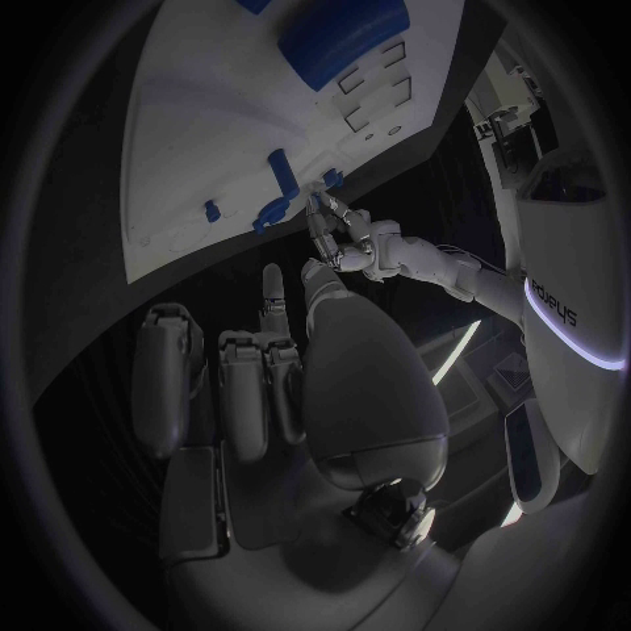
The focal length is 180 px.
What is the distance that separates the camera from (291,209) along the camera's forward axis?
0.375 metres

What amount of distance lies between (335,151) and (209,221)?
7.54 inches

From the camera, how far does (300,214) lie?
0.477 meters

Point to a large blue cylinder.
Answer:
(339,40)

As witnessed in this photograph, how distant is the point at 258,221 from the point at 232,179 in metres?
0.178

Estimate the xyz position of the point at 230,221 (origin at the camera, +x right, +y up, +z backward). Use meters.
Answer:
(-0.128, 0.120, -0.248)

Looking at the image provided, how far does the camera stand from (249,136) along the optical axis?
0.331ft

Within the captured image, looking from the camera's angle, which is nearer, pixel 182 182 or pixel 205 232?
pixel 182 182

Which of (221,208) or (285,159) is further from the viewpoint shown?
(221,208)

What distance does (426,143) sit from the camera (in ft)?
1.080

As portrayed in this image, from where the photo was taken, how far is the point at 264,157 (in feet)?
0.444

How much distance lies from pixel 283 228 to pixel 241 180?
0.371m

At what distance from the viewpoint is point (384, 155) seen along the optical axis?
32.6cm

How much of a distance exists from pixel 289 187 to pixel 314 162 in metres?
0.113

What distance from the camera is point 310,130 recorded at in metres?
0.148

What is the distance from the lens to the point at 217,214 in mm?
148

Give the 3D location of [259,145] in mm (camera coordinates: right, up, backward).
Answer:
(-43, 113, -116)

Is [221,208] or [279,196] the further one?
[279,196]
